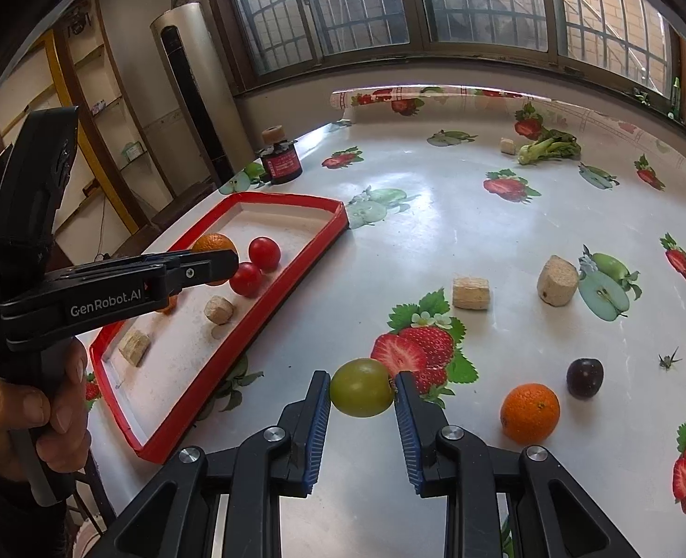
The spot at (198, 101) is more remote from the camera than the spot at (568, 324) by 125.4 cm.
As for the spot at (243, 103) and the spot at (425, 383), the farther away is the spot at (243, 103).
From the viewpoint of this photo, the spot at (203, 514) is 4.7 cm away.
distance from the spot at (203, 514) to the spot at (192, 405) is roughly 15.5 cm
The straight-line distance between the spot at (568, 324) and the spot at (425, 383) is 12.3 cm.
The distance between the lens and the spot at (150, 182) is 165.7 cm.
